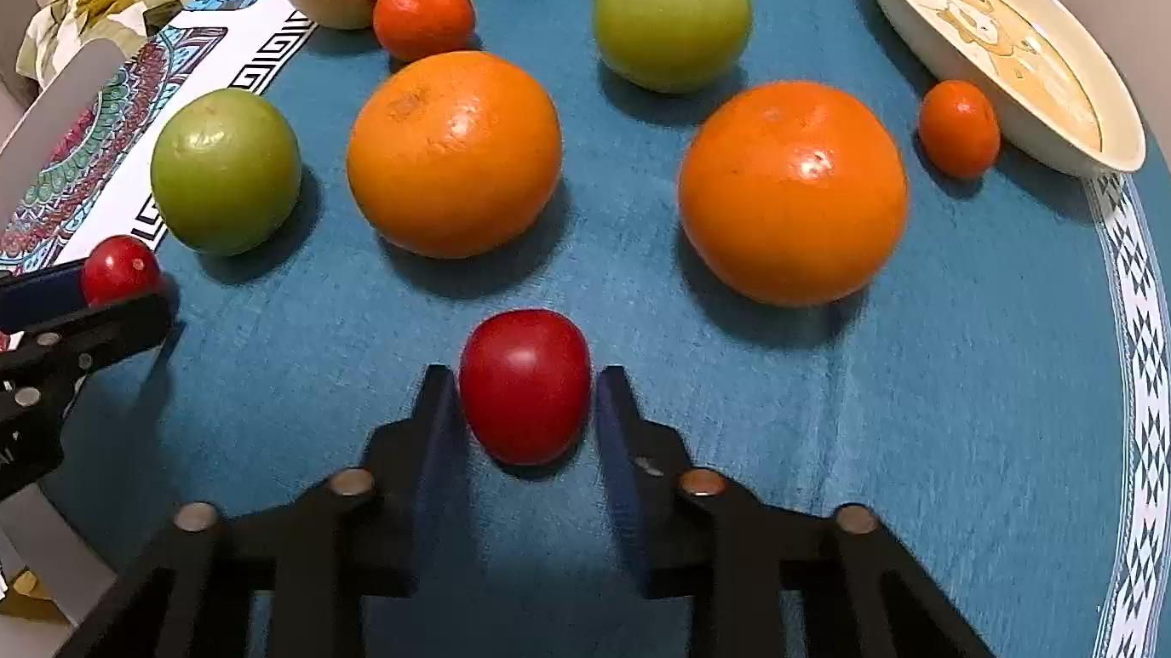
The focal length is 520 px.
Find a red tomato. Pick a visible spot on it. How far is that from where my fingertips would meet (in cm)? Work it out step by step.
Where the fingertips would meet: pixel (526, 396), depth ≈ 12.9 cm
Red tomato: pixel (527, 363), depth ≈ 10.8 cm
Ahead = object depth - fingertip depth = 10.8 - 12.9 = -2.1 cm
Right of the fingertips ≈ 0.0 cm
Down from the fingertips ≈ -1.3 cm
Straight-line distance = √(ahead² + right² + down²) = √((-2.1)² + 0.0² + (-1.3)²) = 2.5 cm
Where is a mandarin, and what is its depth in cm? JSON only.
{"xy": [456, 148], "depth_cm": 11.8}
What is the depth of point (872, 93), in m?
0.17
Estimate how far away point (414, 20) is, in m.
0.18
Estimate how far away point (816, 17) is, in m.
0.20
